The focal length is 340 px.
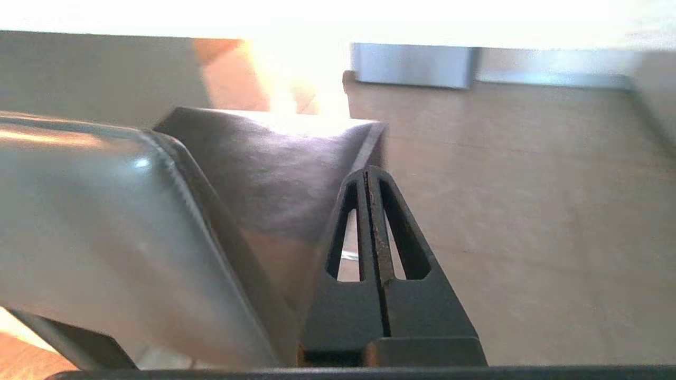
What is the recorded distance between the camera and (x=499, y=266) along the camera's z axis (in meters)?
1.017

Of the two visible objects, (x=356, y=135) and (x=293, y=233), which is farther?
(x=356, y=135)

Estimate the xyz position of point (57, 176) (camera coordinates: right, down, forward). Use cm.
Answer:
(-12.4, -0.7, 14.7)

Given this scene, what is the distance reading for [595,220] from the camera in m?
1.132

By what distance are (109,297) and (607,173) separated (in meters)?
1.621

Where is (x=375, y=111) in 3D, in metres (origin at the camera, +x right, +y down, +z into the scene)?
(0.191, -0.432, 1.825)

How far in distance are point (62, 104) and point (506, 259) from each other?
45.76 inches

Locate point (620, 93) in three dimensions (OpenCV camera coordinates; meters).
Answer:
(1.394, -0.493, 1.666)

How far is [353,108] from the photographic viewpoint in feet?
6.148

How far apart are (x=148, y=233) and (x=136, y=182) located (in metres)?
0.032

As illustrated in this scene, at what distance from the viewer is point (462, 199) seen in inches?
49.62

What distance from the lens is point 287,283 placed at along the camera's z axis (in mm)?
328

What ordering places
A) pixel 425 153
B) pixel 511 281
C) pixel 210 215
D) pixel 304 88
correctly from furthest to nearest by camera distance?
pixel 304 88 > pixel 425 153 > pixel 511 281 > pixel 210 215

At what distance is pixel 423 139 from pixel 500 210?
534 mm

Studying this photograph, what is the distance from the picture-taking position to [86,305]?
265 millimetres

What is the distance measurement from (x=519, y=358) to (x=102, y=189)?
94.7cm

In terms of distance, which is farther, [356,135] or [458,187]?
[458,187]

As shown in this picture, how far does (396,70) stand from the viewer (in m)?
1.849

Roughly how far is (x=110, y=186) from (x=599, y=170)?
1.646 metres

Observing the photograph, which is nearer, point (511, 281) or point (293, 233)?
point (293, 233)

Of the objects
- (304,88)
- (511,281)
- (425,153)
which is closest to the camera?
(511,281)

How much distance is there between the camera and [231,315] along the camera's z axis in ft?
0.694

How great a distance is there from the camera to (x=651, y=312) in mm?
875
